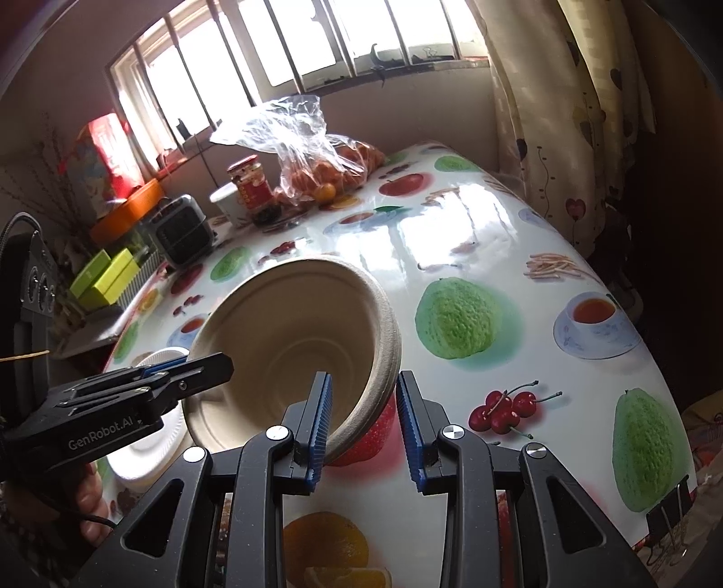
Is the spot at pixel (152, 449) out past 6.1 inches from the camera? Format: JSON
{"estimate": true}
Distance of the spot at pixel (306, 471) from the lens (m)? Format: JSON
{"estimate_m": 0.067}
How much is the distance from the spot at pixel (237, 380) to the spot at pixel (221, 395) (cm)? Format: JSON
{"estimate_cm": 1.7}
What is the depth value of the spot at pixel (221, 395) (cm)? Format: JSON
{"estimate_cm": 15.1}
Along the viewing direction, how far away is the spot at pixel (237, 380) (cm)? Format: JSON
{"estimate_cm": 16.6}
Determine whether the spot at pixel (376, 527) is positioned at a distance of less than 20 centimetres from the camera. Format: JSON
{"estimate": true}
